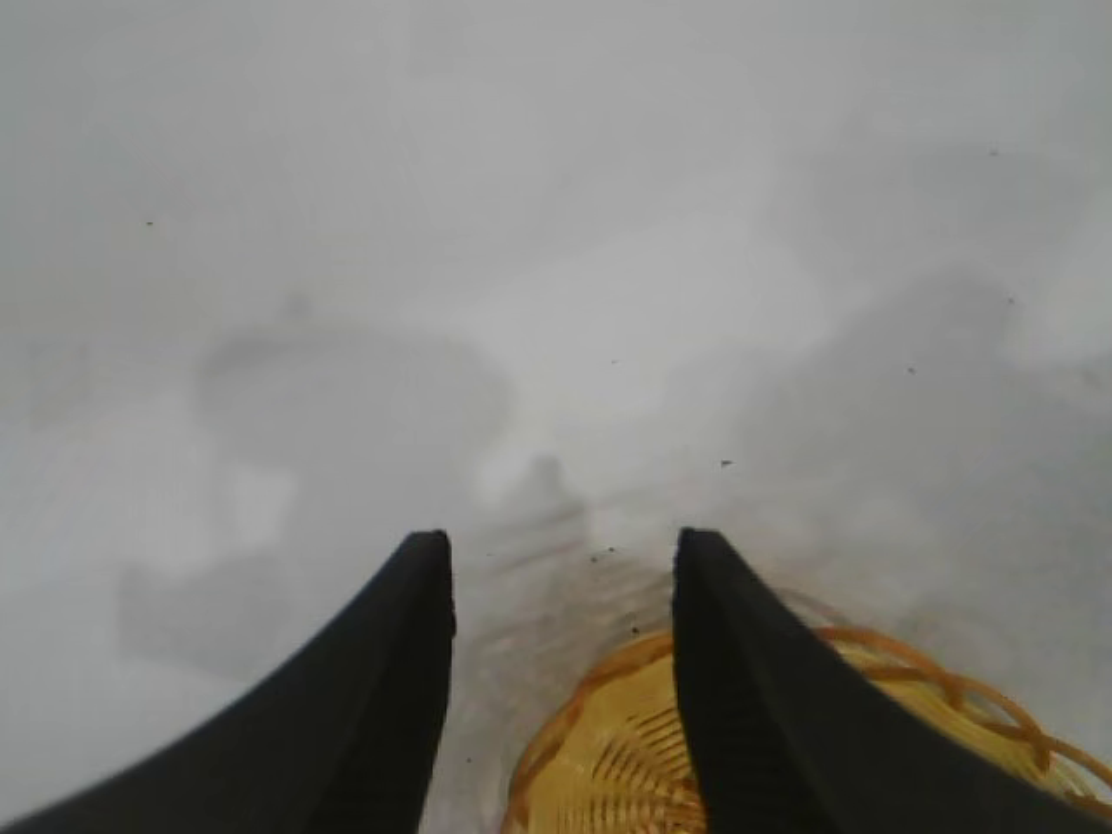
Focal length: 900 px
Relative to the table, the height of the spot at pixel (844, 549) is 0 mm.
